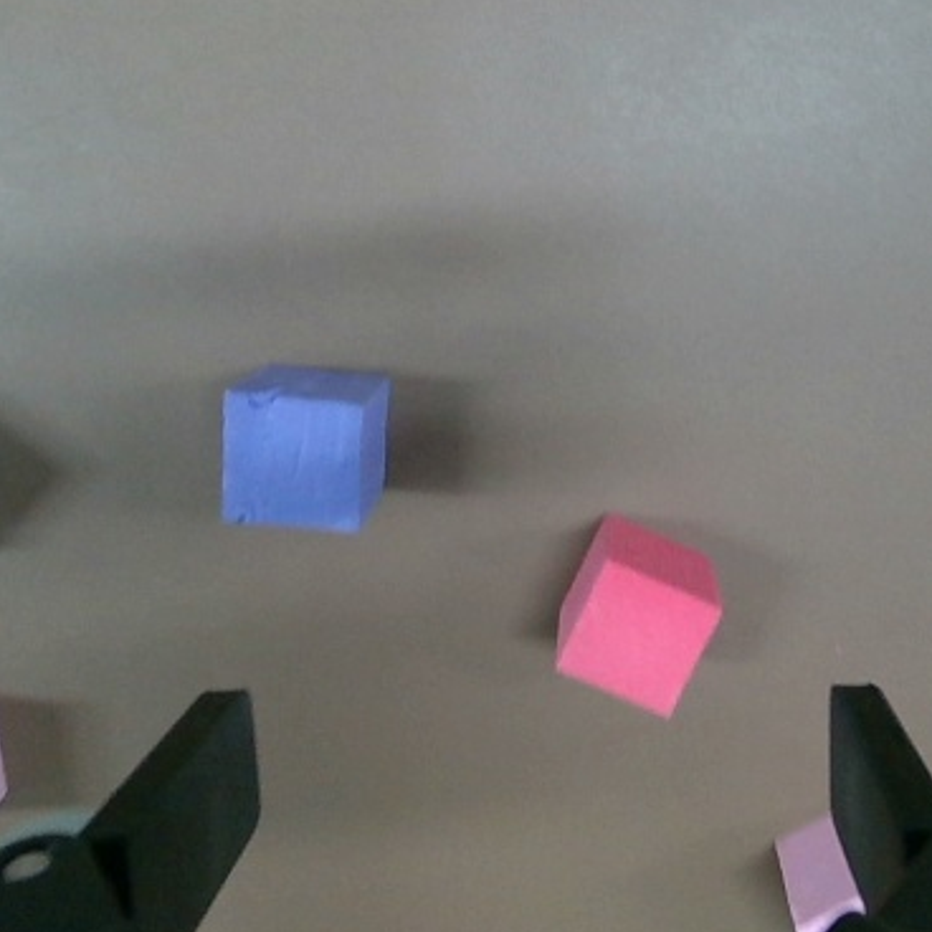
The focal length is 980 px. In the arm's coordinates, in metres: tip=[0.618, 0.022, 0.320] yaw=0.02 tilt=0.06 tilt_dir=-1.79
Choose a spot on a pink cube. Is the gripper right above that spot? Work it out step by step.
Pink cube: at (819, 885)
Spot straight below the gripper: (589, 350)
Offset right in the picture: about 0.113 m
Offset up in the picture: about -0.268 m
Picture right, in the arm's axes = (cos(yaw), sin(yaw)) = (cos(0.02), sin(0.02)) = (1.000, 0.020)
Picture up, in the arm's axes = (-sin(yaw), cos(yaw)) = (-0.020, 1.000)
Move = offset right * picture right + offset up * picture up = 0.113 * (1.000, 0.020) + (-0.268) * (-0.020, 1.000) = (0.118, -0.266) m
Target = tip + move = (0.618, 0.022) + (0.118, -0.266) = (0.736, -0.244) m
Distance to move = sqrt(0.118^2 + (-0.266)^2) = 0.291 m
Lined up (within 0.02 m)? 0.291 >= 0.02, so no
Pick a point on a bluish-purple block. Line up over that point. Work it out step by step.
Bluish-purple block: at (307, 429)
Spot straight below the gripper: (589, 350)
Offset right in the picture: about -0.121 m
Offset up in the picture: about -0.023 m
Picture right, in the arm's axes = (cos(yaw), sin(yaw)) = (cos(0.02), sin(0.02)) = (1.000, 0.020)
Picture up, in the arm's axes = (-sin(yaw), cos(yaw)) = (-0.020, 1.000)
Move = offset right * picture right + offset up * picture up = -0.121 * (1.000, 0.020) + (-0.023) * (-0.020, 1.000) = (-0.121, -0.025) m
Target = tip + move = (0.618, 0.022) + (-0.121, -0.025) = (0.497, -0.003) m
Distance to move = sqrt((-0.121)^2 + (-0.025)^2) = 0.124 m
Already lined up (within 0.02 m)? 0.124 >= 0.02, so no
